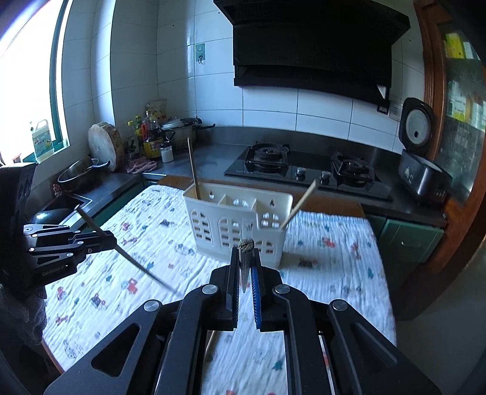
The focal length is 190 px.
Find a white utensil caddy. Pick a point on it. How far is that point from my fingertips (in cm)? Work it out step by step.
Where the fingertips would meet: at (243, 258), depth ≈ 12.9 cm
White utensil caddy: at (237, 224), depth ≈ 31.5 cm
Forward = object depth - fingertip depth = 31.5 - 12.9 = 18.6 cm
Right of the fingertips ≈ -0.9 cm
Down from the fingertips ≈ -0.6 cm
Straight-line distance = √(forward² + right² + down²) = √(18.6² + (-0.9)² + (-0.6)²) = 18.6 cm
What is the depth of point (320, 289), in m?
0.313
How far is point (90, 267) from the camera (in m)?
0.333
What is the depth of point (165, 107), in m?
1.147
